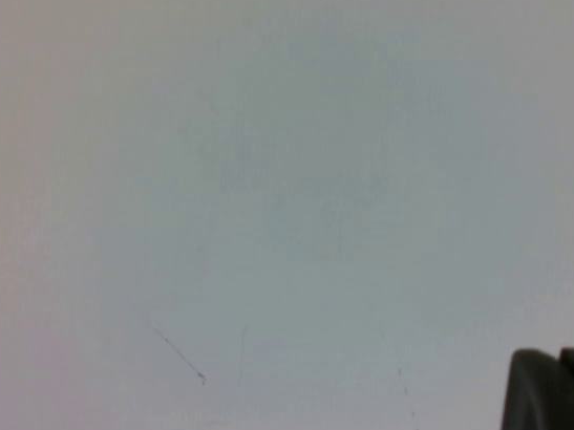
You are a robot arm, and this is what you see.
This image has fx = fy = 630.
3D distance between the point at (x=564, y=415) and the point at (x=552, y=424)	0.3 centimetres
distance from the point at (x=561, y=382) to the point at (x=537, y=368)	0.6 centimetres
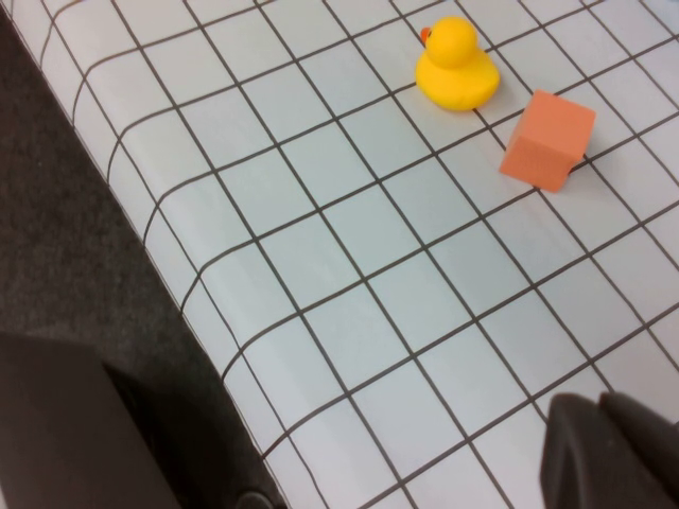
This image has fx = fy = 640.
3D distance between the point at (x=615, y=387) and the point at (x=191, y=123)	27.8 centimetres
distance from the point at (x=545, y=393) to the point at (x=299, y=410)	12.8 centimetres
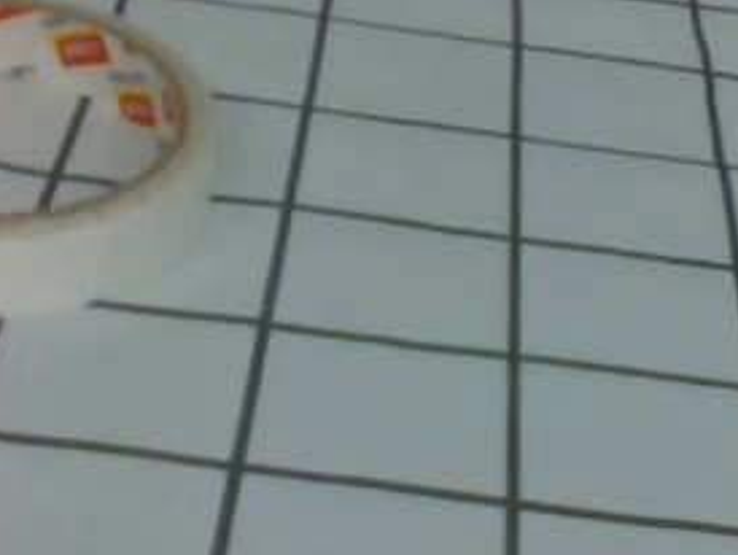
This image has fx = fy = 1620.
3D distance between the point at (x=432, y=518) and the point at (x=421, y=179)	10.3 centimetres
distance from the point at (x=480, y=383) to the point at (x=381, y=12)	13.9 centimetres
